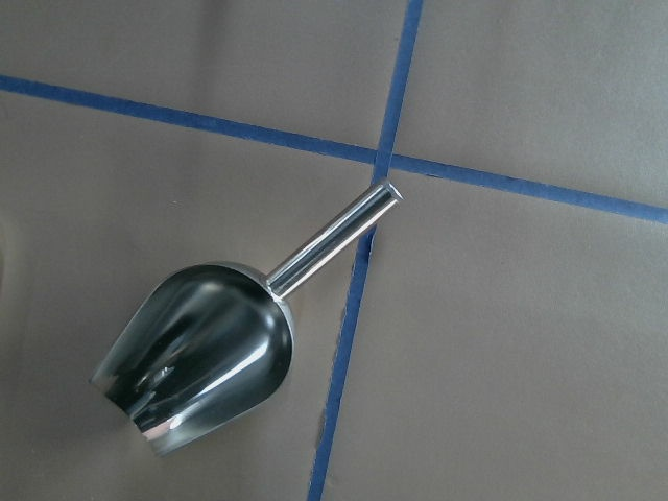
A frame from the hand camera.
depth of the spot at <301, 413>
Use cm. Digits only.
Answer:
34.0
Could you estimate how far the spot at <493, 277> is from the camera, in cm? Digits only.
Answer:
33.5
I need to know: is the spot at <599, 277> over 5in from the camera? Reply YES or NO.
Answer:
YES
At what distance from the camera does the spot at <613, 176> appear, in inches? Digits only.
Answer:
13.1
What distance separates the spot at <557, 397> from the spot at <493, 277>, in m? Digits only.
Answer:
0.098
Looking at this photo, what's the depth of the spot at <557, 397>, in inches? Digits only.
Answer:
13.4
